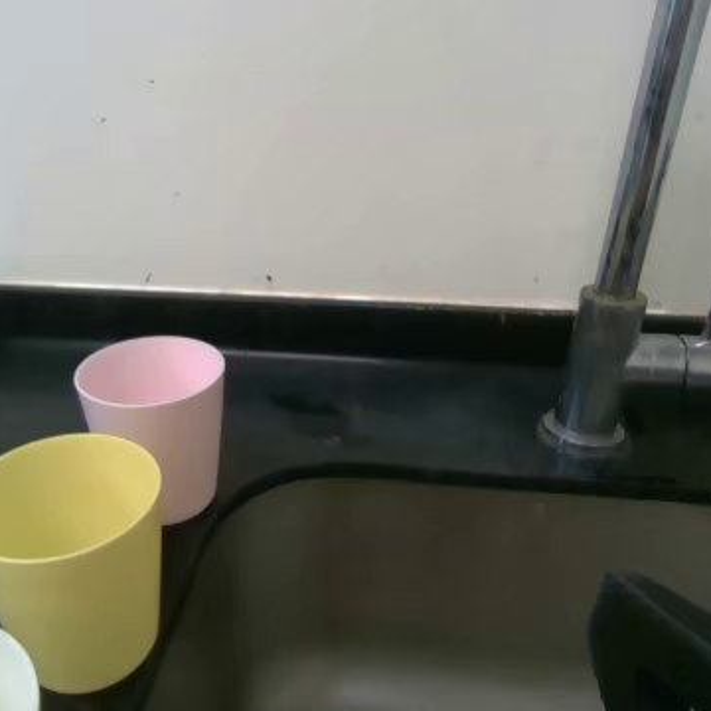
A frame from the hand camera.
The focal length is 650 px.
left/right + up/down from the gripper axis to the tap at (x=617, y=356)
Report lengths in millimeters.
To center the tap at (x=617, y=356) on the tool axis, the gripper moves 198 millimeters to the right and 103 millimeters down.
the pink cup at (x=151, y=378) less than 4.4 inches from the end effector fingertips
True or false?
false
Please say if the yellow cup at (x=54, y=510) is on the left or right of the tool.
Going by the photo, left.
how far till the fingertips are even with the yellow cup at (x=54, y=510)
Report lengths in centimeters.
Around 14.4 centimeters forward.
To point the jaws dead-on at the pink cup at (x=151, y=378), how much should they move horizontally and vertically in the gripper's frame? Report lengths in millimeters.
The alignment correction needed for the pink cup at (x=151, y=378) in the gripper's own frame is 76 millimeters to the left and 105 millimeters down.
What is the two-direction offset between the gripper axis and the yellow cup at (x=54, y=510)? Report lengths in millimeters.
Move the gripper 99 millimeters to the left and 112 millimeters down.
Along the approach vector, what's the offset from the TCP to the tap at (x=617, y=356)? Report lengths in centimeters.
Roughly 27.5 centimeters.
